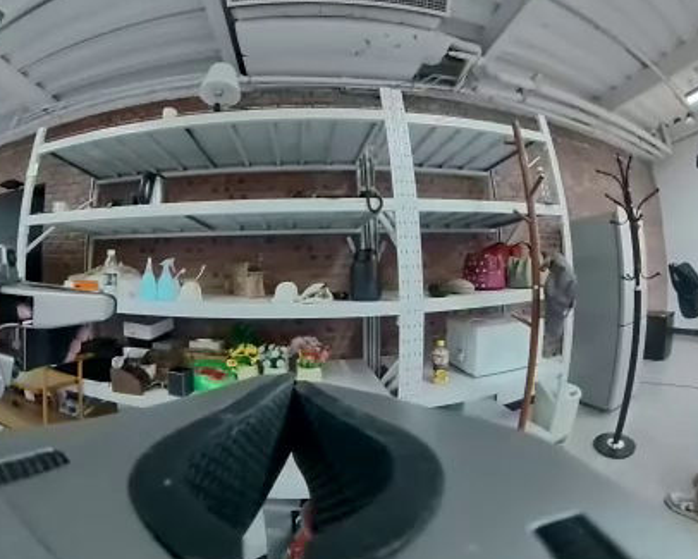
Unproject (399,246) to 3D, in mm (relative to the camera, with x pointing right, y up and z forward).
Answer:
(205, 129, 1051)

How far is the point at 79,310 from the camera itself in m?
0.160

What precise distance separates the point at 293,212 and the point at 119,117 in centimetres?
187.8

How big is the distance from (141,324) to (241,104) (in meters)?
1.615

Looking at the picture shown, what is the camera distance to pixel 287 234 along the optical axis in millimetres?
1588

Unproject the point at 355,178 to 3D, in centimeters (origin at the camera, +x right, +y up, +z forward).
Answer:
(5.3, 66.6, 165.1)

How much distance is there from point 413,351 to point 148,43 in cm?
259.5

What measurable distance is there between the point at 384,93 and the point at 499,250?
99.3 cm

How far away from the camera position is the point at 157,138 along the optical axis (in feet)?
3.149

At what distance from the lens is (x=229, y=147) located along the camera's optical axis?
1194 mm

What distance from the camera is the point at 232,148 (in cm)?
122.0

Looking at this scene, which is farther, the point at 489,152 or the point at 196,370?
the point at 489,152

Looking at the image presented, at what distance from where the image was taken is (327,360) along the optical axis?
1.584 metres

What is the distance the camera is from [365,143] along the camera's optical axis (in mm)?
1315

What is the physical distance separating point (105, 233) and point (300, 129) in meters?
1.418

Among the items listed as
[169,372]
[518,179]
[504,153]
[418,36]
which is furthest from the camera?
[518,179]

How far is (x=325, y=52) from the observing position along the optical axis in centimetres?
128.1

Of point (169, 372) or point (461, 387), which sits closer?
point (169, 372)

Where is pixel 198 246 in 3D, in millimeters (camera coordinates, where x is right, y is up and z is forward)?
(-961, 199, 1484)

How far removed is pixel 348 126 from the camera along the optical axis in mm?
1123

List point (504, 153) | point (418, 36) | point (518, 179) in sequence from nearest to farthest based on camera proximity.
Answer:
point (418, 36), point (504, 153), point (518, 179)

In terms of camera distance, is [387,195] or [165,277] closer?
[165,277]

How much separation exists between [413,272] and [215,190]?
4.334ft
